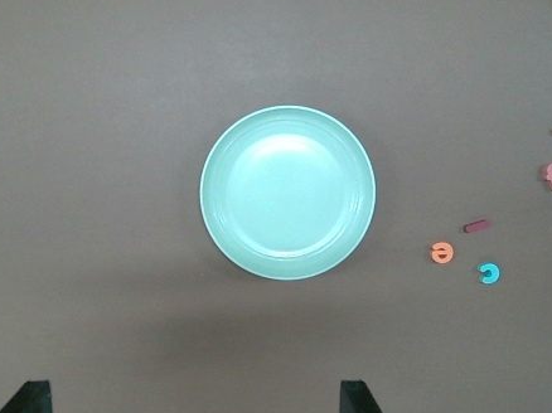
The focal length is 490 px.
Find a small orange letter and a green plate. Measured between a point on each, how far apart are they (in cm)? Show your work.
Small orange letter: pixel (441, 251), depth ≈ 57.5 cm
Green plate: pixel (287, 189), depth ≈ 56.7 cm
Offset in the image plane ≈ 19.7 cm
Depth offset = 57.5 - 56.7 = 0.8 cm
Straight-line distance = √(offset in the image plane² + depth offset²) = √(19.7² + 0.8²) = 19.7 cm
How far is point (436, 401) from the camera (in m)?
0.597
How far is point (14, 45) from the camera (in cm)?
56.4
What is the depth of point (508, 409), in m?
0.596
